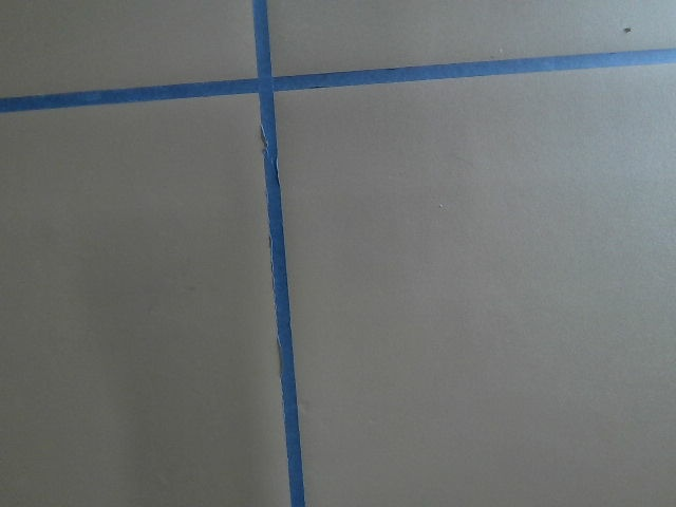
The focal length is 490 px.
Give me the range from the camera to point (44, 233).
~13.4 inches.

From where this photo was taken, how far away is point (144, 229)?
~13.4 inches.

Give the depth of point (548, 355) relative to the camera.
~13.6 inches.

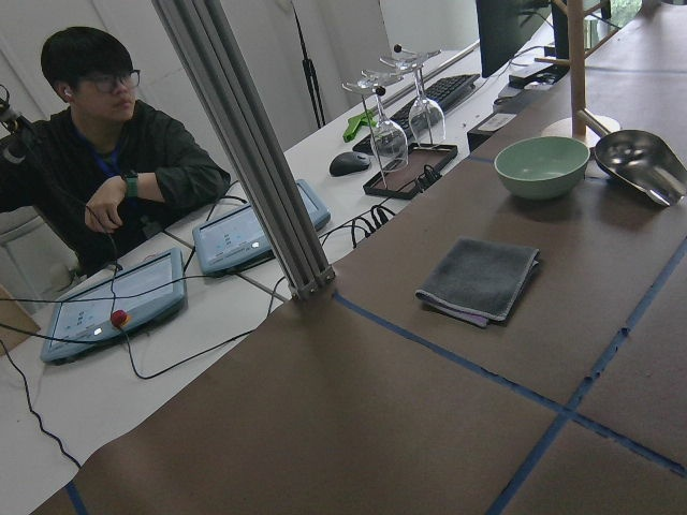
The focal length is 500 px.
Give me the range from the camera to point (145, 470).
~22.5 inches.

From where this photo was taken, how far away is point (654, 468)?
~16.4 inches.

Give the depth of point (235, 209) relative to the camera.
~46.9 inches.

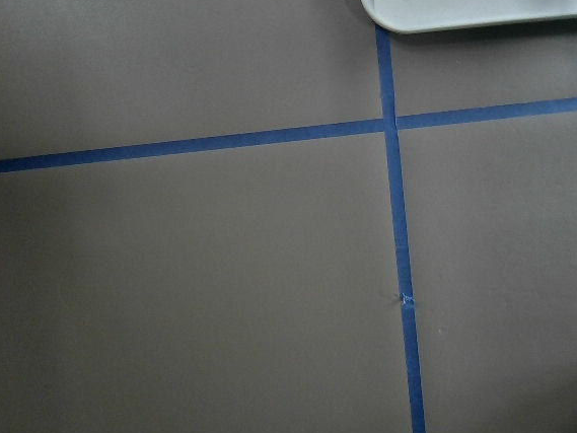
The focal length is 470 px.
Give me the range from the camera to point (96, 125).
~14.4 inches.

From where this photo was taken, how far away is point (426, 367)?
~14.1 inches.

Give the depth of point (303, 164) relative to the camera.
~14.0 inches.

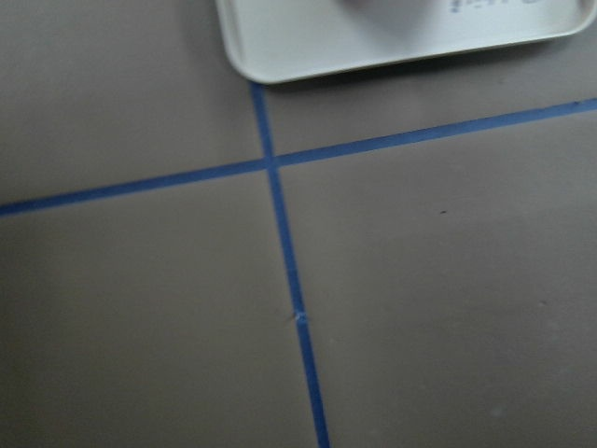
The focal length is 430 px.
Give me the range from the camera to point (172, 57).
~14.4 inches.

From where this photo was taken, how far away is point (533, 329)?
~14.7 inches.

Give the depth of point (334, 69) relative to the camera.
~14.0 inches.

